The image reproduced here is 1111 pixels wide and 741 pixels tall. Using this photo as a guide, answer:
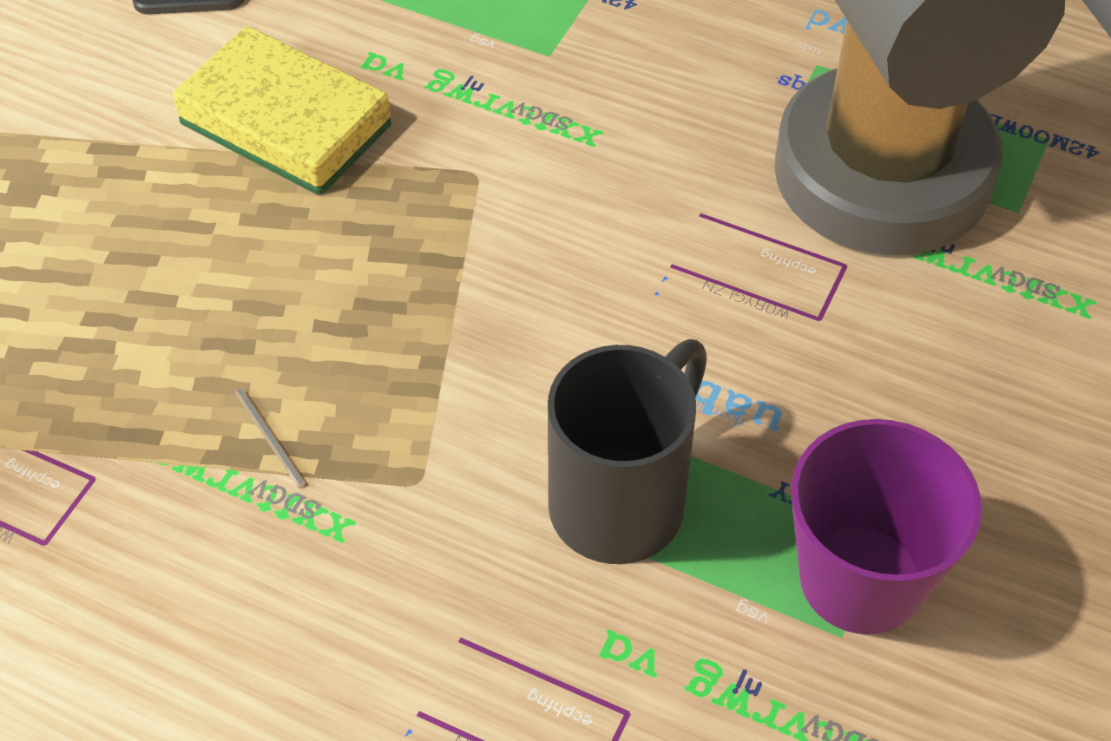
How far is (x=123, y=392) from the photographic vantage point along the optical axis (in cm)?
87.5

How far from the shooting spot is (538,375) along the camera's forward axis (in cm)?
88.2

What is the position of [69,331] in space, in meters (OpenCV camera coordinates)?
(-0.263, -0.021, 0.899)

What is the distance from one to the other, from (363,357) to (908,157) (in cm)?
31.4

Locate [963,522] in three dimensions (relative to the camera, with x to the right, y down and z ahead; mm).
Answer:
(186, 69, 756)

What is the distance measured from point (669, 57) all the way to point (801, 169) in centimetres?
14.6

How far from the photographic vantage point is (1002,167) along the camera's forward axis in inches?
38.18

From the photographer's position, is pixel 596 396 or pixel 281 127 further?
pixel 281 127

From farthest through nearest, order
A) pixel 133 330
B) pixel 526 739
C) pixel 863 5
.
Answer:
1. pixel 133 330
2. pixel 863 5
3. pixel 526 739

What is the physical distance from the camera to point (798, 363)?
0.89 m

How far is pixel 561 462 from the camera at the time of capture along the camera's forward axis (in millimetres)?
767

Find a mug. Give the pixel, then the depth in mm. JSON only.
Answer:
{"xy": [626, 426], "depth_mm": 833}

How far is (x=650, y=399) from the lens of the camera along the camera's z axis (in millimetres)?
807

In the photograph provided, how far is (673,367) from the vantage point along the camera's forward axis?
0.78 m

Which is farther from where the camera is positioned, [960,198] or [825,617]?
[960,198]

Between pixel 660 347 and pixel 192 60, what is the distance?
0.36 m

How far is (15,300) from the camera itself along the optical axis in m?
0.91

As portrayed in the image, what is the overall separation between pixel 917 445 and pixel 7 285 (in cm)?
50.0
